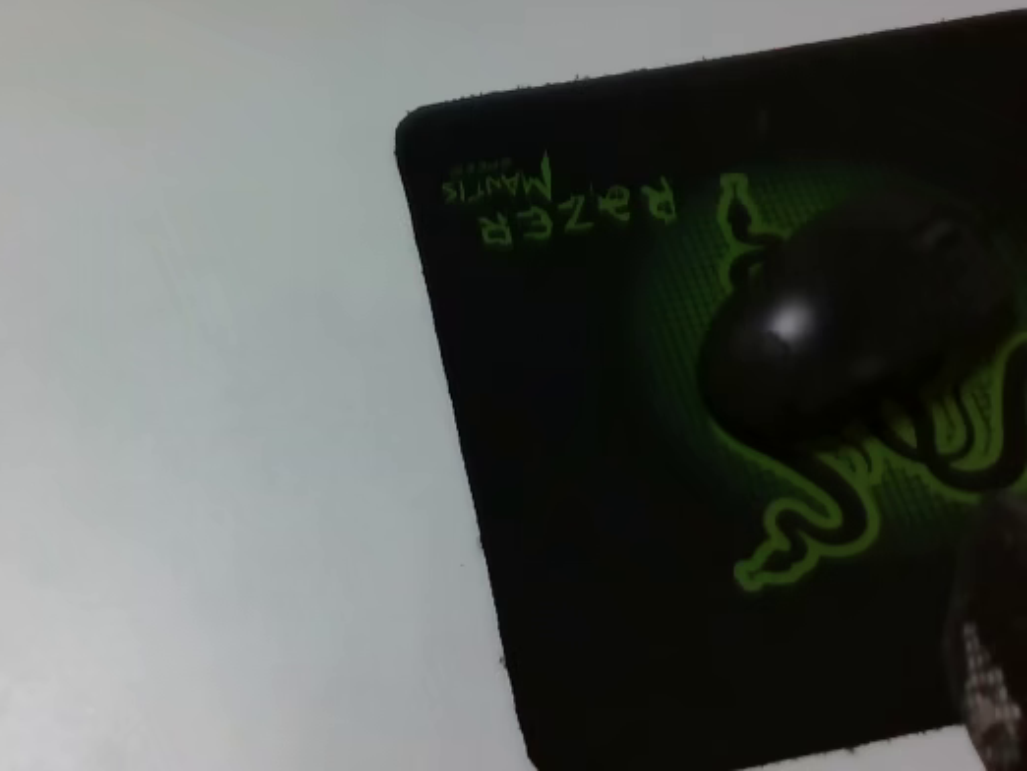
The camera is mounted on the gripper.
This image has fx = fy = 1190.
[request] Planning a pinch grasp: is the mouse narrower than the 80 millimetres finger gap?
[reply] yes
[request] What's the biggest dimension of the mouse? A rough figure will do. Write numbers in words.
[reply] one hundred eight millimetres
